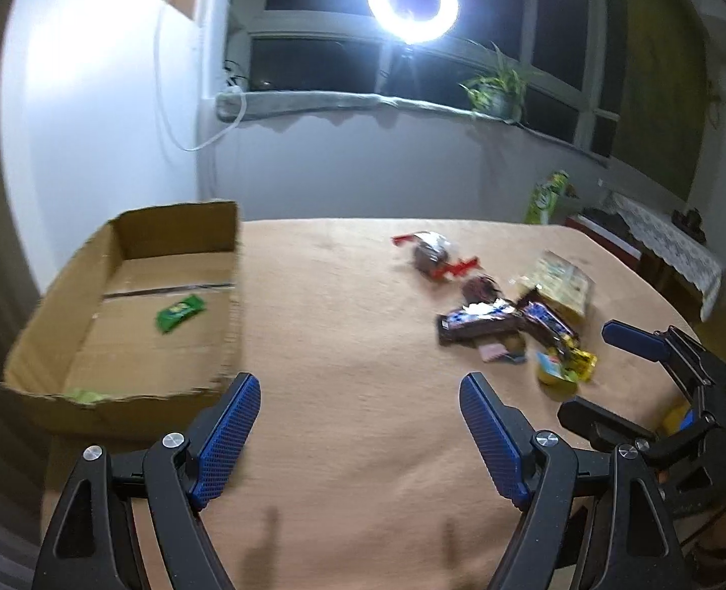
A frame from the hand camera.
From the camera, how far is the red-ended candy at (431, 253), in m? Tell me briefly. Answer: From the viewpoint of this photo, the red-ended candy at (431, 253) is 0.328 meters away.
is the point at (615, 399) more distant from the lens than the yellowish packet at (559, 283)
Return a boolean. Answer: False
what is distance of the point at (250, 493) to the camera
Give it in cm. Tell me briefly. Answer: The z-distance from the camera to the point at (250, 493) is 13.6 centimeters.
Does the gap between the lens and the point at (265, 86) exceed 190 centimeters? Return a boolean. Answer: False
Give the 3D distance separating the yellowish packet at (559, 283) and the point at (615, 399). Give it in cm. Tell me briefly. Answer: Straight-line distance, the yellowish packet at (559, 283) to the point at (615, 399): 14.0 centimeters.
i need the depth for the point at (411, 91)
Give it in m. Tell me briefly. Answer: Relative to the camera, the point at (411, 91) sits at a depth of 0.756 meters.
